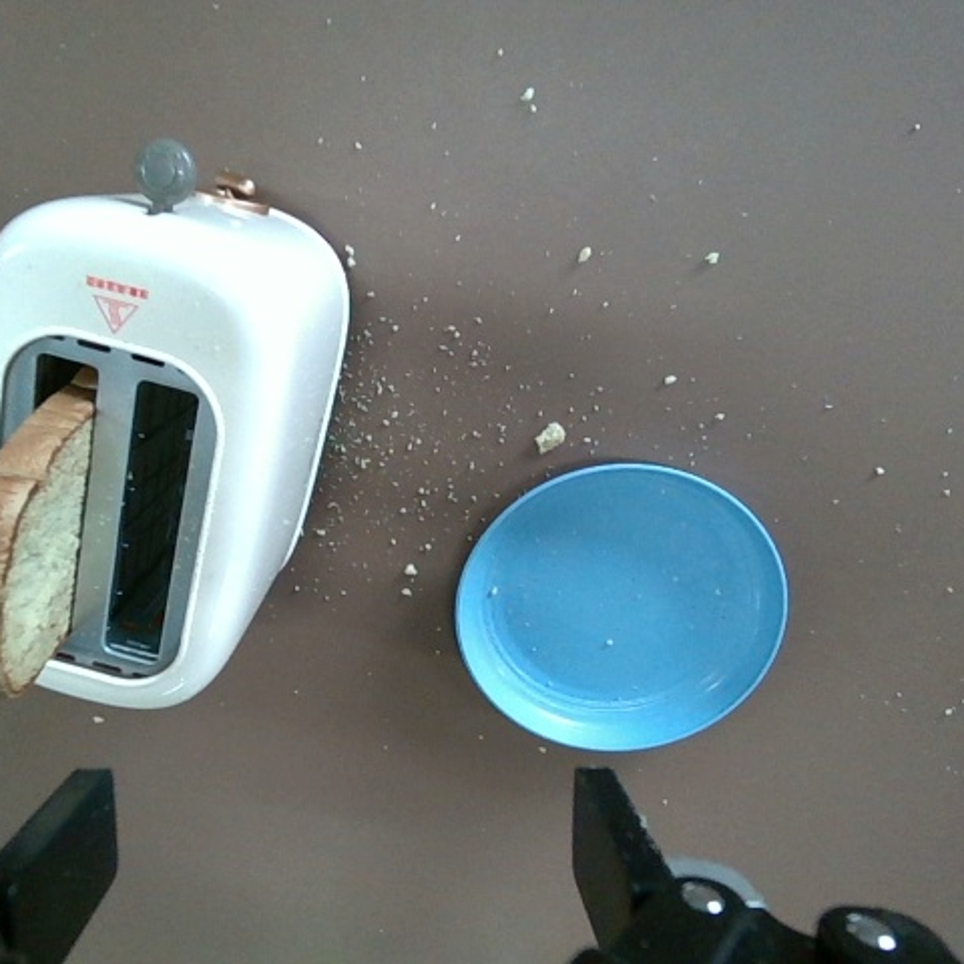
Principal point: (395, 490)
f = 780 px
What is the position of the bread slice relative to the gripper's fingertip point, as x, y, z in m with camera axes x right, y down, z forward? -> -0.118, -0.046, 0.097
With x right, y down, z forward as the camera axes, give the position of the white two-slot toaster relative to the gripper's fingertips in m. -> -0.060, -0.132, 0.122
